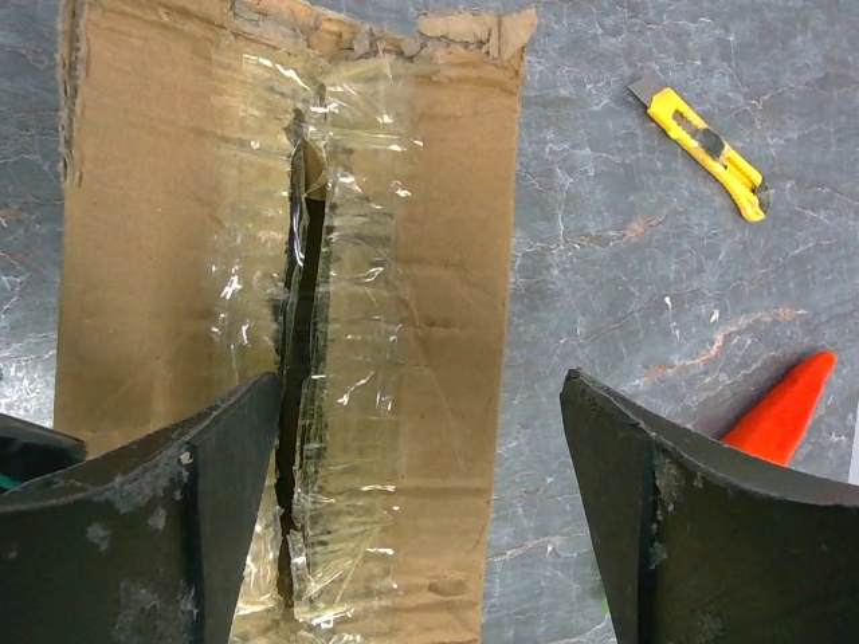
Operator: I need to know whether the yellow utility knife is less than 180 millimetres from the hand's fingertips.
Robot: nope
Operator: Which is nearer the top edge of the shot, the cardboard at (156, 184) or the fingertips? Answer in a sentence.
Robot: The cardboard at (156, 184) is nearer the top of the shot than the fingertips.
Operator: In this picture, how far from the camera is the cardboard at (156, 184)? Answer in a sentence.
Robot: It's about 129 millimetres away.
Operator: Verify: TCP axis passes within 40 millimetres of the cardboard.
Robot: nope
